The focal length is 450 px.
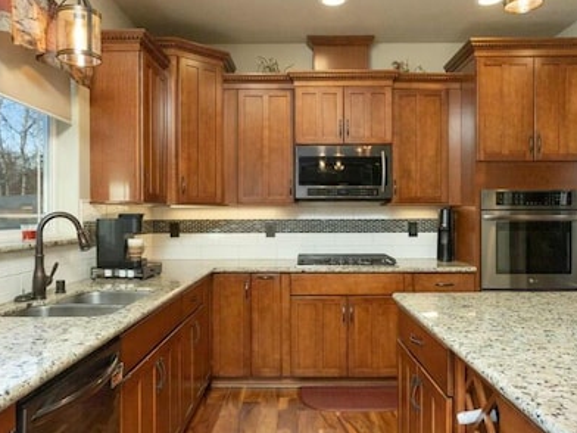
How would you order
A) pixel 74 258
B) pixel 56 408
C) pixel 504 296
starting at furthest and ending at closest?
pixel 74 258, pixel 504 296, pixel 56 408

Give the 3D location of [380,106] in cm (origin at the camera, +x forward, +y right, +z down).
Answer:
(350, 73, -86)

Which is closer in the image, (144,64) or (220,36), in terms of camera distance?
(144,64)

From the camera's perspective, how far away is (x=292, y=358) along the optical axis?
3.32 m

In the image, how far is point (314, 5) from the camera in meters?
3.15

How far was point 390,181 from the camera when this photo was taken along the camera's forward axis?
347cm

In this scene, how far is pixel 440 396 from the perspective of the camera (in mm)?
1454

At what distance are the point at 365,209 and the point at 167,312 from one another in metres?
2.12

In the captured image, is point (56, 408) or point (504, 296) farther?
point (504, 296)

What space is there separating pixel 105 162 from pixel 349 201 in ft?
5.82

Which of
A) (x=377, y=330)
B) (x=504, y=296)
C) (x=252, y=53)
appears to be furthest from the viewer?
(x=252, y=53)

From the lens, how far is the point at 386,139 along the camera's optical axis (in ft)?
11.5

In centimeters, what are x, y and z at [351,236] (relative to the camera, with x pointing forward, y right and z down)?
(384, 54, 17)

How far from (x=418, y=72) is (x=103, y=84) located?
2.36m

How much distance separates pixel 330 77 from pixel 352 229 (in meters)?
1.26

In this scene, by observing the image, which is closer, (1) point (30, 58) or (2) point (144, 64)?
(1) point (30, 58)

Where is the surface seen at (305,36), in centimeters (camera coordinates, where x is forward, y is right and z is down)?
(369, 14, -149)

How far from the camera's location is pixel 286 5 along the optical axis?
315 centimetres

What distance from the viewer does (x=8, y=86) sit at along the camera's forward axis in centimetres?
205

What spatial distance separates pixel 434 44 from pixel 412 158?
1.10 metres

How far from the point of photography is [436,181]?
3544 mm

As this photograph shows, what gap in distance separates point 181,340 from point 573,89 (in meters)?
3.21

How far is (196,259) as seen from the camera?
150 inches
